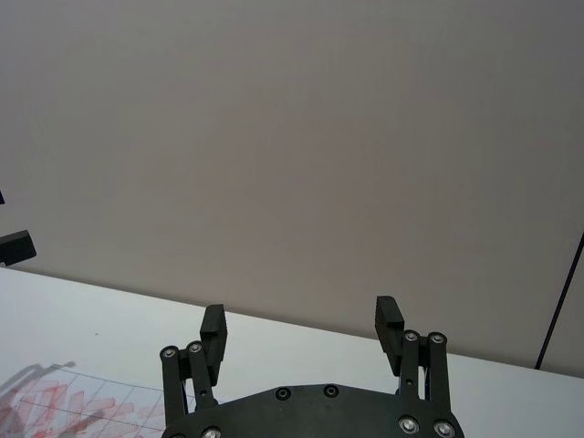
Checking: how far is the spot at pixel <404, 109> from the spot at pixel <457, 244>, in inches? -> ~5.7 in.
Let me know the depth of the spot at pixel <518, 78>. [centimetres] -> ~29.2 cm.
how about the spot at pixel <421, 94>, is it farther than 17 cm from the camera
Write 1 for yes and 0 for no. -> 1
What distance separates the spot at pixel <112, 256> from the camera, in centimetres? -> ~49.0 cm.
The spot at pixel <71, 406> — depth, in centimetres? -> ~34.3 cm.
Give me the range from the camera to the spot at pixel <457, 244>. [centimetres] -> ~35.9 cm.
